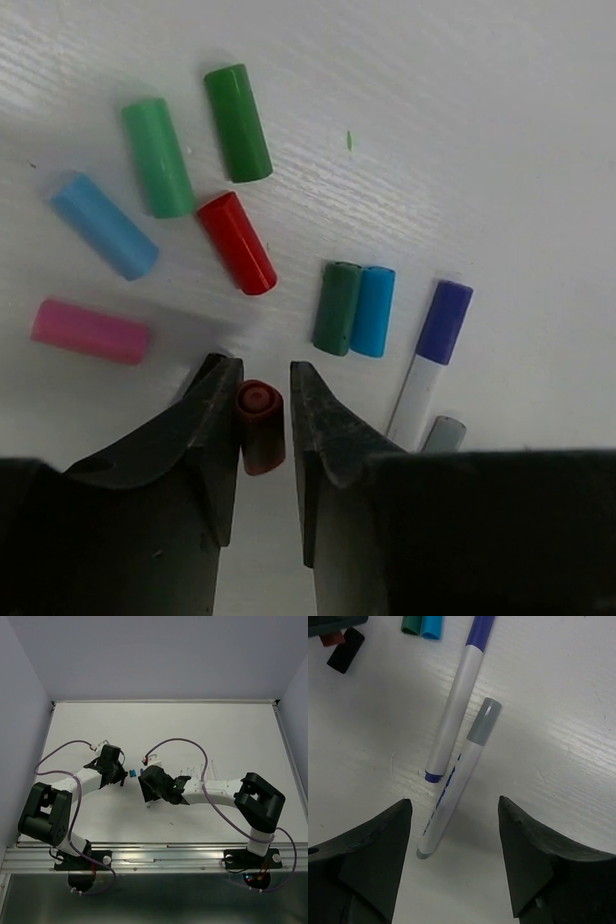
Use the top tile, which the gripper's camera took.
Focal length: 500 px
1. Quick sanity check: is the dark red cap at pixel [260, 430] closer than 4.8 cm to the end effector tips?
yes
